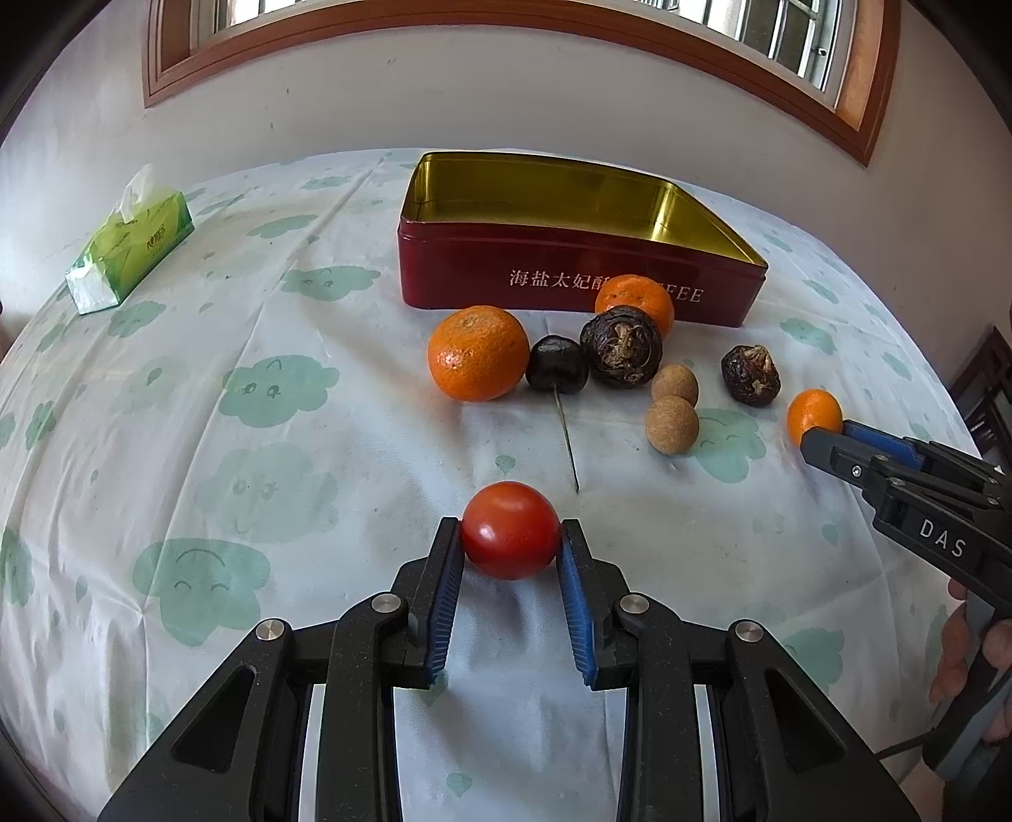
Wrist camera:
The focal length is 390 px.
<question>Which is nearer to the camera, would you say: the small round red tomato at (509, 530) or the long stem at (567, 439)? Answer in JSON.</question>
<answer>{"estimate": "small round red tomato"}</answer>
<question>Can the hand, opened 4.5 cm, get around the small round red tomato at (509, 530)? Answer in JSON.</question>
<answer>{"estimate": true}</answer>
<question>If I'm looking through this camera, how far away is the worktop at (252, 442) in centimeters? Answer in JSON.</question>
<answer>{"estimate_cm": 14.2}</answer>
